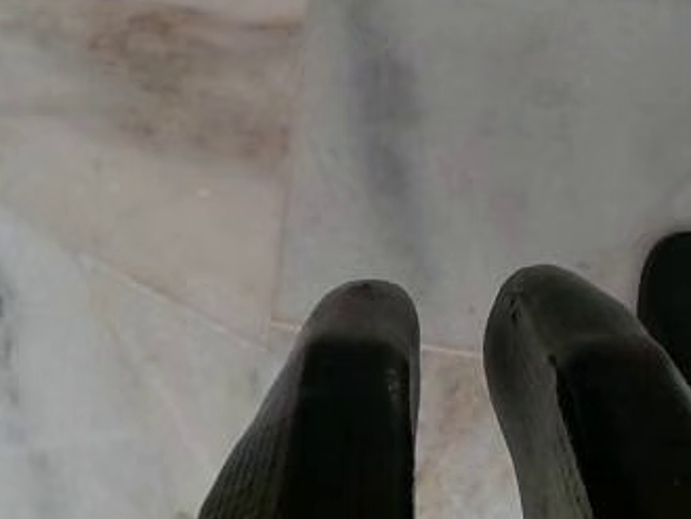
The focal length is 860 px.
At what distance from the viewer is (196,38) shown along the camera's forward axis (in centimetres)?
72.8

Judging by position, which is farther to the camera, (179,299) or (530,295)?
(179,299)

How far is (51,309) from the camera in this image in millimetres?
770

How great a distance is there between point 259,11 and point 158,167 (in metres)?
0.15

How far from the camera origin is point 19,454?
0.78m

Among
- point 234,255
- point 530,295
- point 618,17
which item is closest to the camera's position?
point 530,295

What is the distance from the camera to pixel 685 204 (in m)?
0.64

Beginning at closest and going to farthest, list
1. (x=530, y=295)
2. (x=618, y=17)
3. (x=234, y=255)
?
(x=530, y=295) → (x=618, y=17) → (x=234, y=255)

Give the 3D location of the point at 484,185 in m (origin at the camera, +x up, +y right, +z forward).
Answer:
(0.058, 0.108, 0.676)

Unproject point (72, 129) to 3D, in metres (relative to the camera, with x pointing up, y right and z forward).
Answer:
(0.113, -0.235, 0.760)

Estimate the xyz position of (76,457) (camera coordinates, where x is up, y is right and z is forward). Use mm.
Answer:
(-172, -234, 770)

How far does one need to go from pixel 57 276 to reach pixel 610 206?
0.47 meters

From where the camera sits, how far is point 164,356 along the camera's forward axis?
2.447 feet

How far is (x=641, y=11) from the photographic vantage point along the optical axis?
25.36 inches

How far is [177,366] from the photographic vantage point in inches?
29.27

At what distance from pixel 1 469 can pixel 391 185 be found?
43.2cm

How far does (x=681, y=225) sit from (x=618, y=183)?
57 mm

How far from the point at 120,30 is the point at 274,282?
0.25 metres

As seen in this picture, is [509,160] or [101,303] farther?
[101,303]

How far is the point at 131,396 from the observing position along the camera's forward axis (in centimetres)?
75.5

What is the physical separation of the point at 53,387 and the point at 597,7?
1.820 ft

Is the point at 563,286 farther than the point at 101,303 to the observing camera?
No

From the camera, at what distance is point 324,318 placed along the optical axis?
0.10 m
